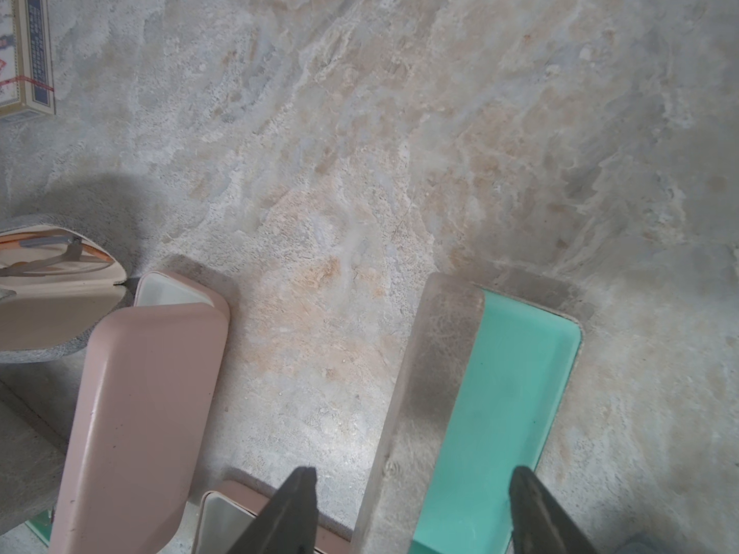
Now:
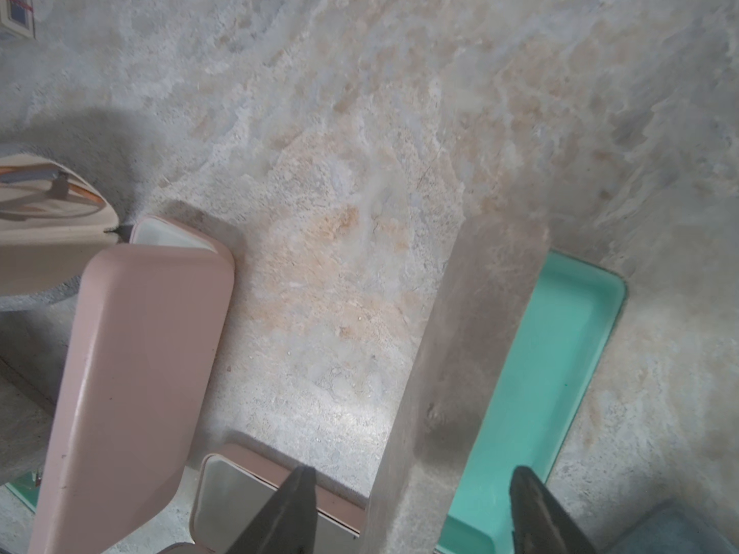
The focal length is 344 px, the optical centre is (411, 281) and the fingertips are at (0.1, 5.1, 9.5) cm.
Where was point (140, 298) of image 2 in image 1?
[140, 356]
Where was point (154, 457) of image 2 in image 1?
[156, 496]
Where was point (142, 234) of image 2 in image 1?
[147, 289]
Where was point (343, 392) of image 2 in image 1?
[331, 430]
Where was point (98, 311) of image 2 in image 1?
[102, 371]
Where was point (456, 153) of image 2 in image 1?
[425, 208]
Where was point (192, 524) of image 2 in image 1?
out of view
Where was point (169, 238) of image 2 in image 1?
[170, 292]
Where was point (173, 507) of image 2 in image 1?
[177, 541]
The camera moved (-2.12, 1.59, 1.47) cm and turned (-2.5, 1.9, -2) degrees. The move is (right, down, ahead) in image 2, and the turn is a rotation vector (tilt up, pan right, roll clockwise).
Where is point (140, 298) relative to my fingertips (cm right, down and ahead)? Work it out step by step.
In image 1: (140, 356)
Lens distortion: small, but non-square pixels can throw off triangulation
Depth: about 15.4 cm
Right of the camera = (x - centre x) * depth / focal length = (140 - 411) * 15.4 / 344 = -12.1 cm
Down from the camera = (y - centre y) * depth / focal length = (298 - 281) * 15.4 / 344 = 0.8 cm
Offset = (right, down, depth) - fingertips = (-12.1, 0.8, 15.4) - (0.1, 5.1, 9.5) = (-12.2, -4.3, 5.9) cm
If I closed now, would that point be between the fingertips? no
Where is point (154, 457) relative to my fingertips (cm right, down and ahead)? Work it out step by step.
In image 1: (156, 496)
Lens distortion: small
Corrected for the turn = (156, 496) rotated by (2.5, -1.9, 2) degrees = (138, 472)
Shift in x = 138 - 154 = -16 px
Pixels from centre = 138 - 411 = -273 px
Depth = (focal length * move right - pixels from centre * move ahead) / shift = (344 * (-2.12) - (-273) * 1.47) / (-16) = (-729.28 - (-401.31)) / (-16) = -327.97 / (-16) = 20.5 cm
Right of the camera: about -15.4 cm
Down from the camera: about 9.8 cm
Offset = (right, down, depth) - fingertips = (-15.4, 9.8, 20.5) - (0.1, 5.1, 9.5) = (-15.5, 4.7, 11.0) cm
If I closed now, would that point be between the fingertips? no
